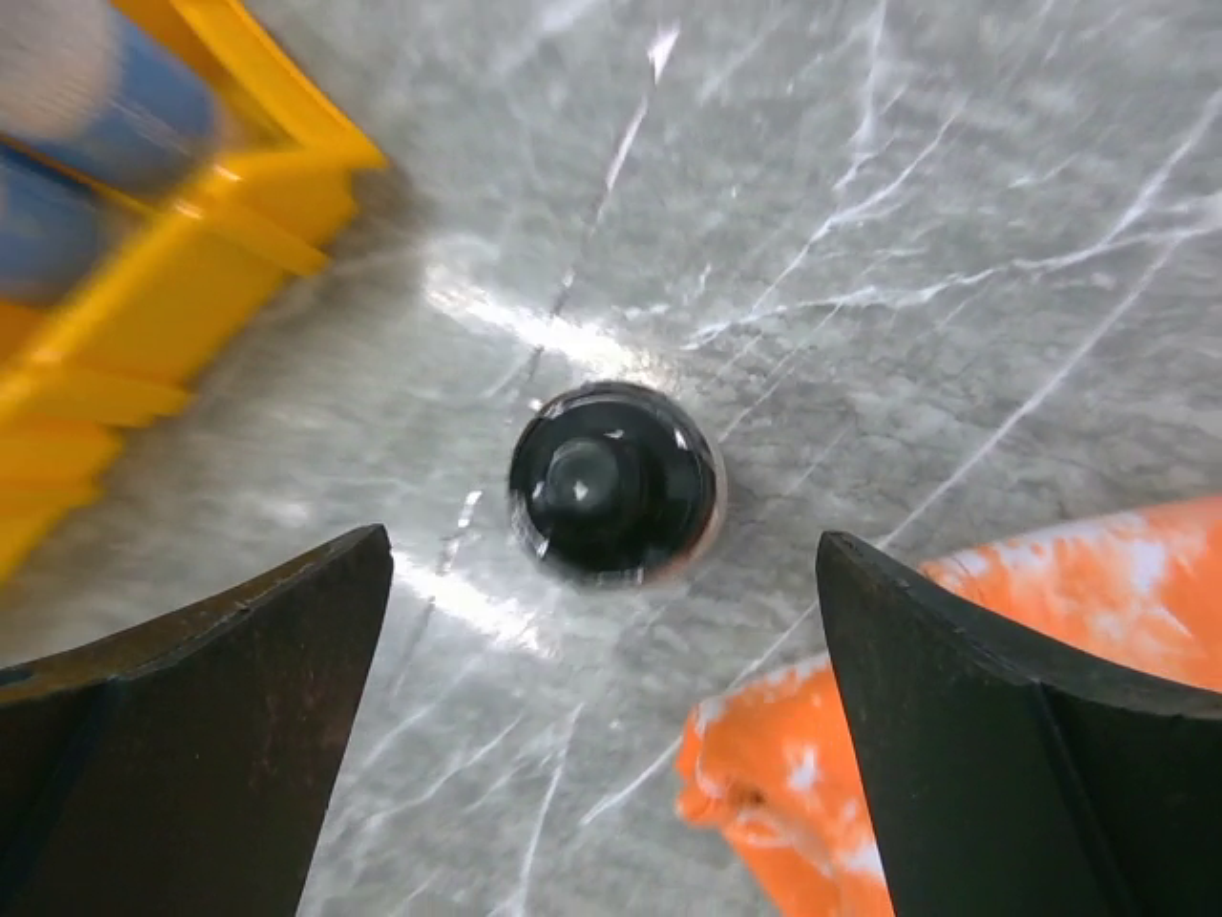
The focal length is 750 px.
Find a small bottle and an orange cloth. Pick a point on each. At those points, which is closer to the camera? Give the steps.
Small bottle: at (52, 220), depth ≈ 27.9 cm
Orange cloth: at (1127, 587), depth ≈ 24.6 cm
Comparison: 24.6 < 27.9
Answer: orange cloth
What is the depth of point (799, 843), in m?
0.279
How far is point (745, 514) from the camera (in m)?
0.305
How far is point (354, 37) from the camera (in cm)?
34.3
